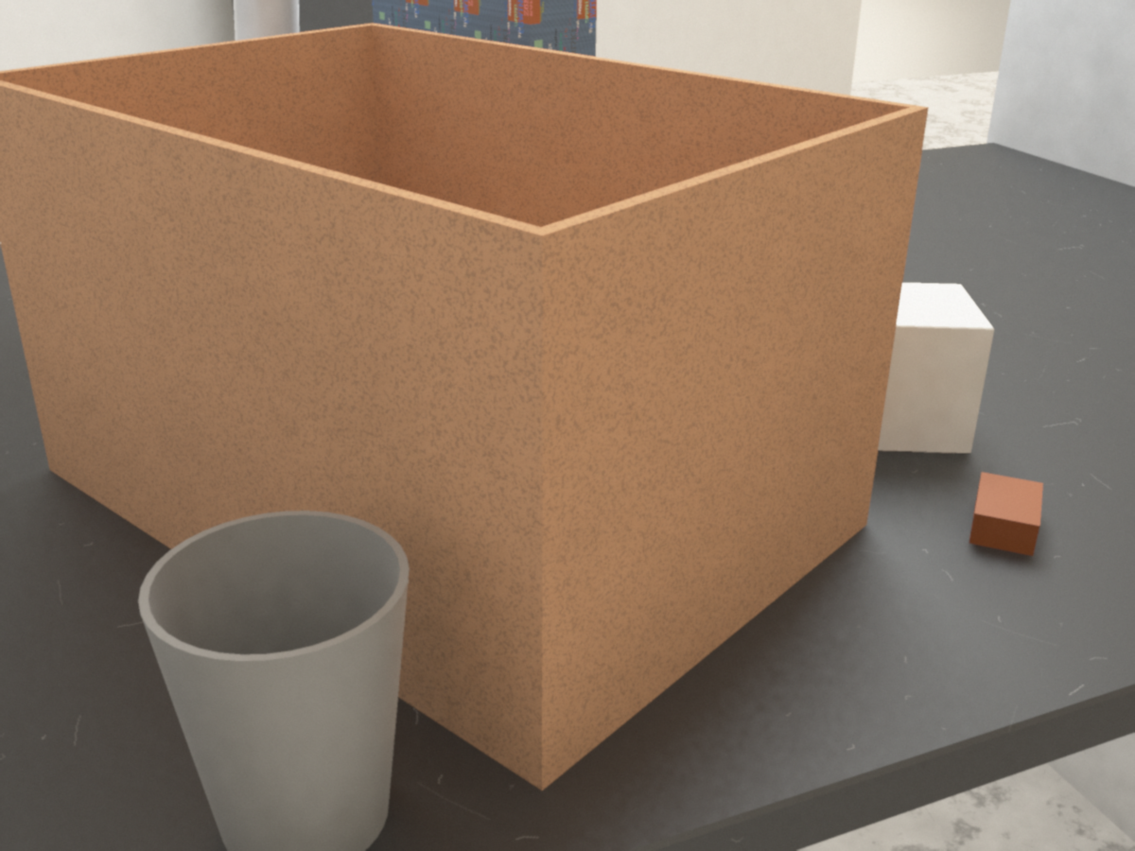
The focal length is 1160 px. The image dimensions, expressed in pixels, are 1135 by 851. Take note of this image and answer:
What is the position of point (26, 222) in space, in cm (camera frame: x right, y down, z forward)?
(-26.9, -10.1, 57.5)

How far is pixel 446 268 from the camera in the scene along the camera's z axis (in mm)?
378

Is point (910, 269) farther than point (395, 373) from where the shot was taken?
Yes

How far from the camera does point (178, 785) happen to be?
1.457ft

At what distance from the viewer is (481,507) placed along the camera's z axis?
1.341ft

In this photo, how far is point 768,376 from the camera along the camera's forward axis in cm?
48.2

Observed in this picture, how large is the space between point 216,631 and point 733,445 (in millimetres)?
214

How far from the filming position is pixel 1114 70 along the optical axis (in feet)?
4.086

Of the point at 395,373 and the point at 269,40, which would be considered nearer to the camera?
the point at 395,373

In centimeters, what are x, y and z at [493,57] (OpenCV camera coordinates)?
(-4.3, -21.5, 67.6)

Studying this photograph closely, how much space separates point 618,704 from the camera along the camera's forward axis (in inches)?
18.47

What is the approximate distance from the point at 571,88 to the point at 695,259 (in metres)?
0.269

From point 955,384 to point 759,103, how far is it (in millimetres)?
214

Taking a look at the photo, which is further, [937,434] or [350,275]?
[937,434]

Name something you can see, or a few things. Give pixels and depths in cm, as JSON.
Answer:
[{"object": "cup", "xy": [295, 710], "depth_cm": 36.0}]

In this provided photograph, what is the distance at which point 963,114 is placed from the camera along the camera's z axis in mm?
5215

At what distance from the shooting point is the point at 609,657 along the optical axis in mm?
452

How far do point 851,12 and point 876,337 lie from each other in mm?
5113
